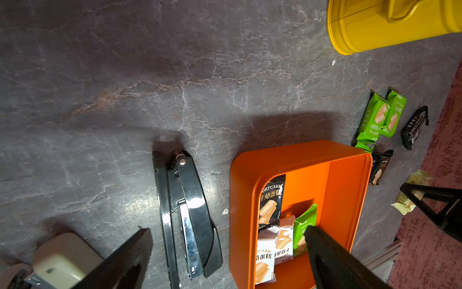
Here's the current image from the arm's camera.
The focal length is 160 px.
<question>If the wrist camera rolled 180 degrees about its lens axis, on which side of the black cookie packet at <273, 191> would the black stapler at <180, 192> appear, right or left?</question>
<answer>right</answer>
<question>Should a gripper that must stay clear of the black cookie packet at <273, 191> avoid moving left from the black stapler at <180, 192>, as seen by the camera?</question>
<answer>no</answer>
